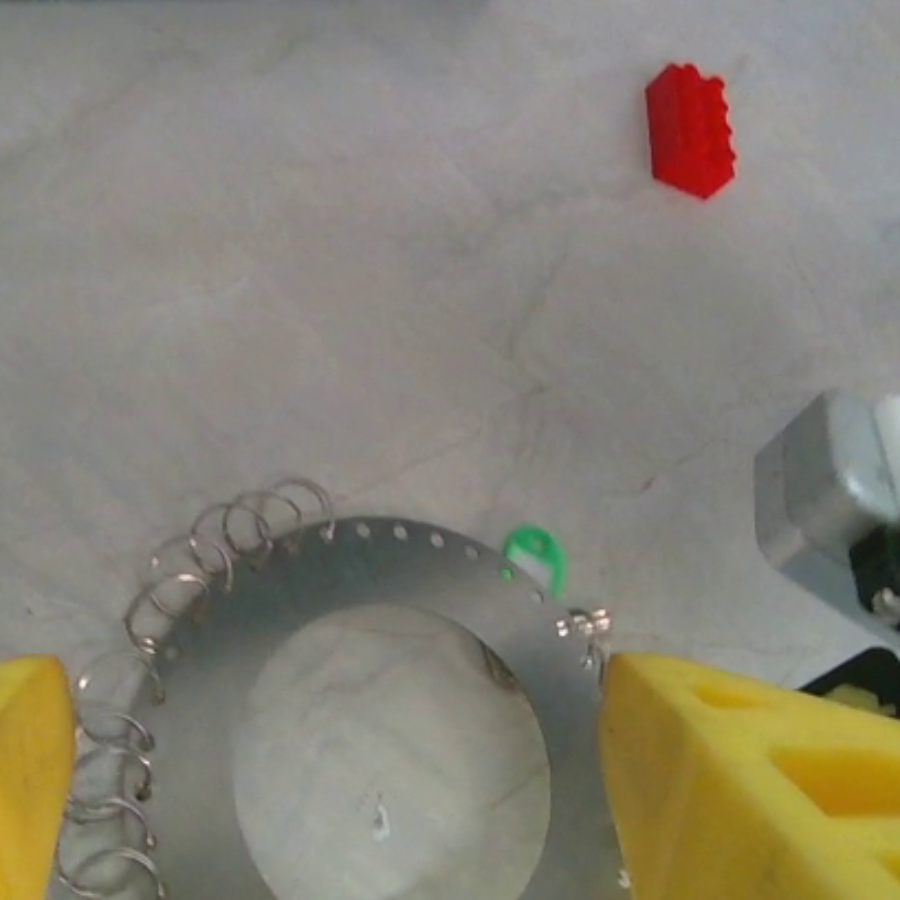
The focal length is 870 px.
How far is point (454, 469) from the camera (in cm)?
29.3
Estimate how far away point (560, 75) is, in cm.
41.3
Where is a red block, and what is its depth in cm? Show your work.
Location: (689, 130)
Endpoints: (682, 65), (697, 196)
Span in pixels = √((697 - 682)² + (196 - 65)²) = 132 px
Physical span ≈ 6.5 cm
Distance from the camera = focal length × physical span / span in pixels = 870 × 6.5 / 132 = 42.8 cm
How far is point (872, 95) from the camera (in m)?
0.529
